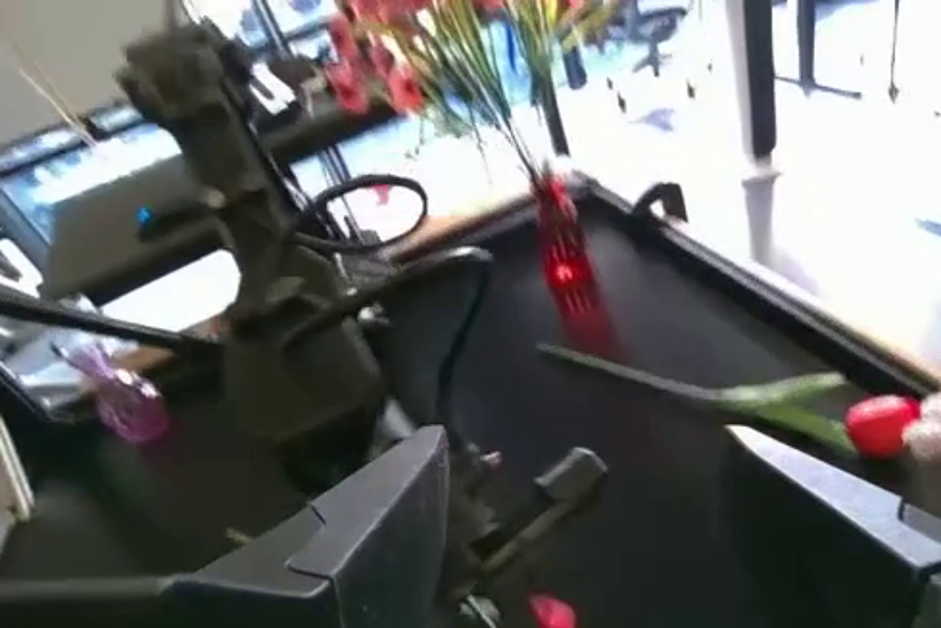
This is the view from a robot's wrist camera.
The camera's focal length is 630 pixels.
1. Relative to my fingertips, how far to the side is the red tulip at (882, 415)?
Right: 21.7 cm.
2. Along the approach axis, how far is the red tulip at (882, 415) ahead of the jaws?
Around 27.3 cm.
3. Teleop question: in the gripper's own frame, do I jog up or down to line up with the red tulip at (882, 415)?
Down.
